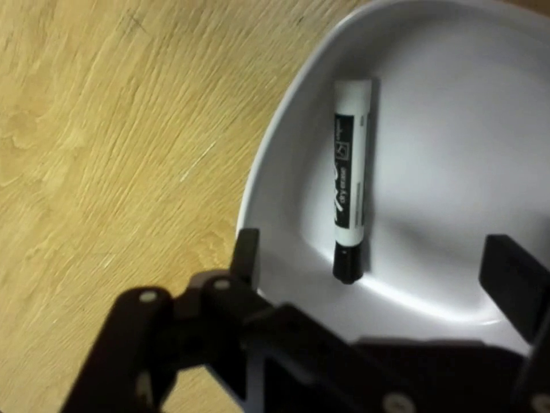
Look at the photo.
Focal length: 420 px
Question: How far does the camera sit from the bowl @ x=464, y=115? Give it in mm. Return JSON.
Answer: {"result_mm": 208}

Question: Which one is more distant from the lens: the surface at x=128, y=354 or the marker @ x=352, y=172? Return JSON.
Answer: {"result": "marker @ x=352, y=172"}

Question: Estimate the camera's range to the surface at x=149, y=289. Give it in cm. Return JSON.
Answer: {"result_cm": 11.0}

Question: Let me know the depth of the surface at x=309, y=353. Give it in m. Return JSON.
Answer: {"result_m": 0.083}

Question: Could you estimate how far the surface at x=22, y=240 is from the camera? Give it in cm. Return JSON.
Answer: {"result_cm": 37.5}

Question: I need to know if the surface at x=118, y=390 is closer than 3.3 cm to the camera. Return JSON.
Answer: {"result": false}

